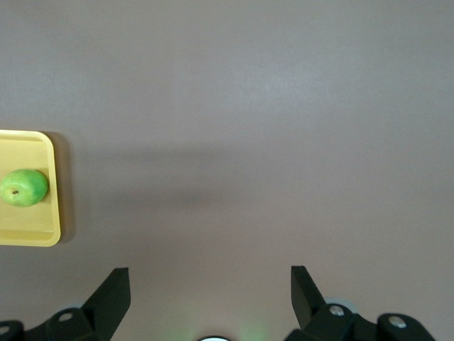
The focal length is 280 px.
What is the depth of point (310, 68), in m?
0.56
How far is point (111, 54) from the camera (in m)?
0.57
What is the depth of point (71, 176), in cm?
62.1
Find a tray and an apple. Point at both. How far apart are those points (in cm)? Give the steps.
Tray: at (33, 225), depth ~ 64.3 cm
Apple: at (24, 187), depth ~ 55.6 cm
Difference in the image plane ~ 10.4 cm
Depth difference = 64.3 - 55.6 = 8.7 cm
Total distance = sqrt(difference in the image plane**2 + depth difference**2) = sqrt(10.4**2 + 8.7**2) = 13.6 cm
